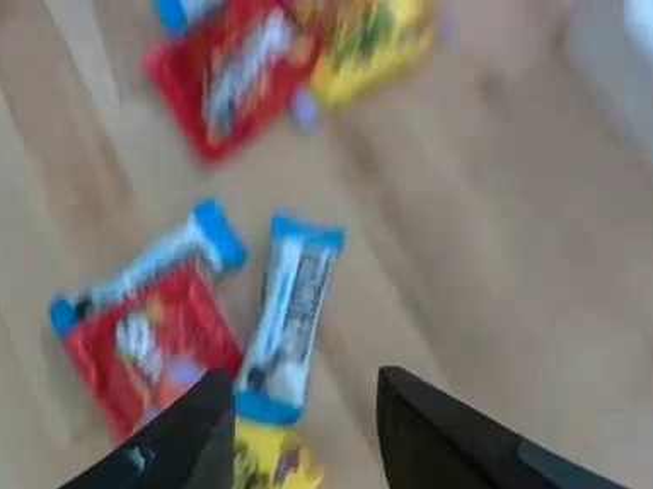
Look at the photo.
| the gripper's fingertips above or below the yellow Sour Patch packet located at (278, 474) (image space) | above |
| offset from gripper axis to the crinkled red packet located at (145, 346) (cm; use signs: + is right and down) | [-6.3, 4.7] |
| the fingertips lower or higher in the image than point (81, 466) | higher |
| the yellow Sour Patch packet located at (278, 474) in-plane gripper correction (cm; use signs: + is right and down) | [-0.5, 9.1] |
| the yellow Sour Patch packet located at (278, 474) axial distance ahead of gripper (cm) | 9.3 |
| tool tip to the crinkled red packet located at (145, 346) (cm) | 14.8 |
